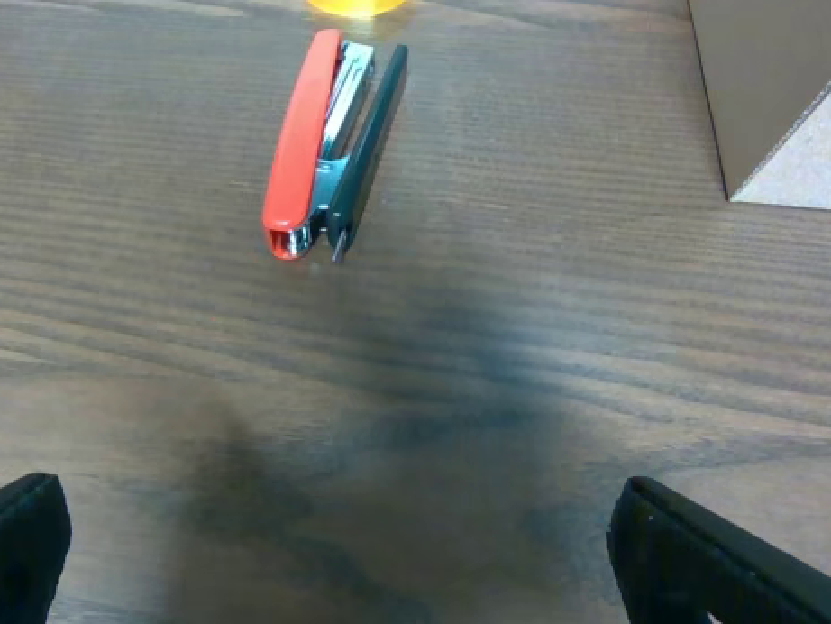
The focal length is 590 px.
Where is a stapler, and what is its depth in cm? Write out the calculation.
Position in the image: (319, 174)
Opposite edges: (281, 132), (377, 163)
Span in the image = √((377 − 281)² + (163 − 132)²) = 101 px
Real span ≈ 3.7 cm
Distance from the camera = focal length × real span / span in the image = 590 × 3.7 / 101 = 21.6 cm
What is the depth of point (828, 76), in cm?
16.1
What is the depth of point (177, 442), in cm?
18.1
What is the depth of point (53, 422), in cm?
18.6
